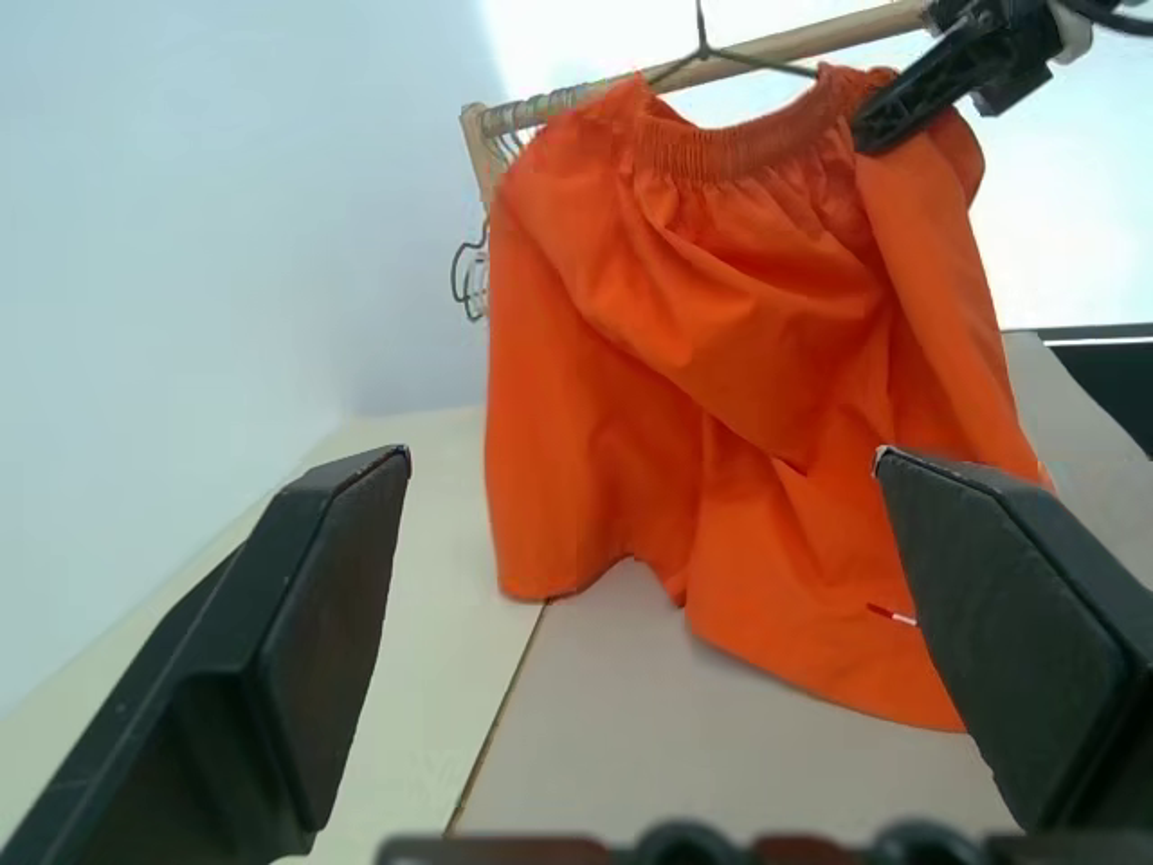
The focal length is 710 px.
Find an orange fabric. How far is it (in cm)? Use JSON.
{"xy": [746, 305], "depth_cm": 37.2}
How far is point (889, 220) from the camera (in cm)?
36.5
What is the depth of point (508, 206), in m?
0.445
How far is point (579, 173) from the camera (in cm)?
41.1
